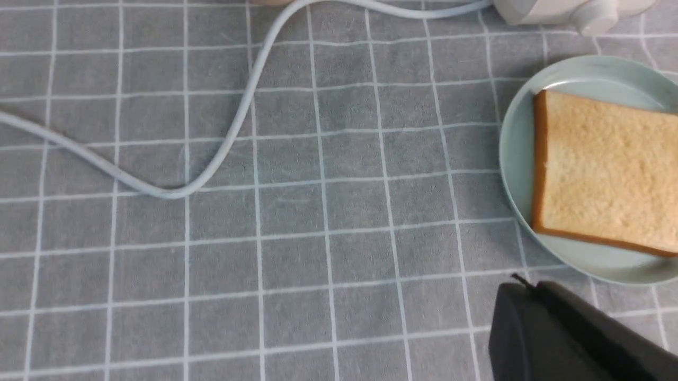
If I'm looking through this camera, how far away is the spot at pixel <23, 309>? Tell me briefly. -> Around 0.290 m.
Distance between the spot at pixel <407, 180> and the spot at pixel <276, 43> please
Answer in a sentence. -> I get 0.150 m.
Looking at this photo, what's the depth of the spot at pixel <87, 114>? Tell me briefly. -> Close to 0.332 m.
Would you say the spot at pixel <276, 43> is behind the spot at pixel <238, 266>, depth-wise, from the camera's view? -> yes
